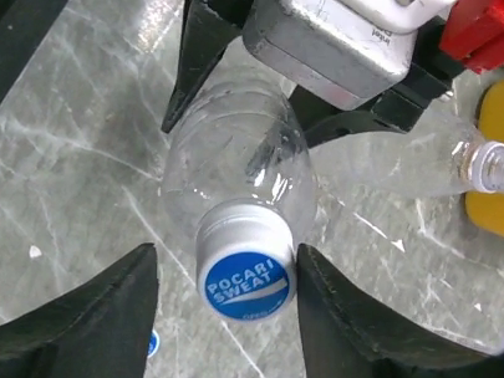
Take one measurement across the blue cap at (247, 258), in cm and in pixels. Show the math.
Real size ≈ 3.8 cm
Edge pixels: (247, 198), (247, 321)
Size in pixels = 321 − 198 = 123 px
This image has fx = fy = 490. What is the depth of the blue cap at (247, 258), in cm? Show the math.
Depth = focal length × real size ÷ size in pixels = 490 × 3.8 ÷ 123 = 15.1 cm
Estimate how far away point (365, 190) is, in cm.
51.1
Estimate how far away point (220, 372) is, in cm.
46.3
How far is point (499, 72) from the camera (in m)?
0.583
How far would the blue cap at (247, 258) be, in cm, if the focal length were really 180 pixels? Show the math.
Depth = focal length × real size ÷ size in pixels = 180 × 3.8 ÷ 123 = 5.6 cm
